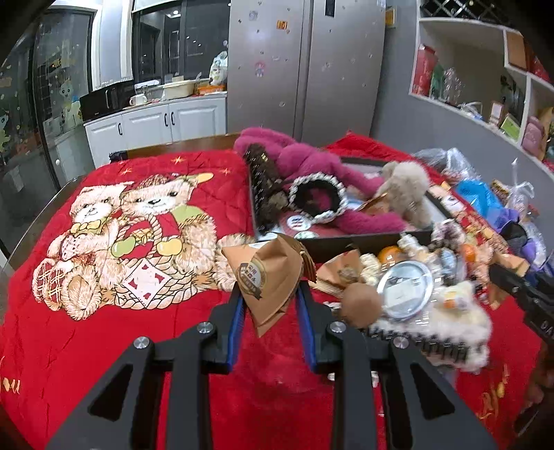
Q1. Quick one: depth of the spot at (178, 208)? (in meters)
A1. 0.280 m

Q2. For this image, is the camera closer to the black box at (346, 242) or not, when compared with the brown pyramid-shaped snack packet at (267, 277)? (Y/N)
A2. N

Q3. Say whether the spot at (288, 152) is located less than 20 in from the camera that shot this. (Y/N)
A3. Y

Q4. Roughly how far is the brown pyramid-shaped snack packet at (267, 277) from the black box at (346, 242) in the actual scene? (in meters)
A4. 0.131 m

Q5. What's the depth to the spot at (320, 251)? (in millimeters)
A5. 207 mm

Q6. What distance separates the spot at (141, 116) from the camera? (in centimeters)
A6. 125.4 cm

